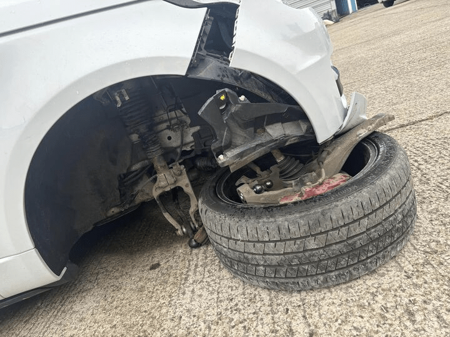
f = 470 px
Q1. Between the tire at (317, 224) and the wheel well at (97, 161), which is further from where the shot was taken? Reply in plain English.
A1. The wheel well is more distant.

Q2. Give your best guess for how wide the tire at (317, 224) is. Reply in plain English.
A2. Best guess: 0.3m.

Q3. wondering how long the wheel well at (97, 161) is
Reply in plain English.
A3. I make the wheel well at (97, 161) about 0.9m.

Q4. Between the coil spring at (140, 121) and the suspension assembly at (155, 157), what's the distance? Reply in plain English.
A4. Looks like 0.2m.

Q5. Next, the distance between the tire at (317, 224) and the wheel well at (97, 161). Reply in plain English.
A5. I'd say 1.0m.

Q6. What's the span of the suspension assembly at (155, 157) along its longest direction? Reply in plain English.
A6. I make the suspension assembly at (155, 157) about 0.7m.

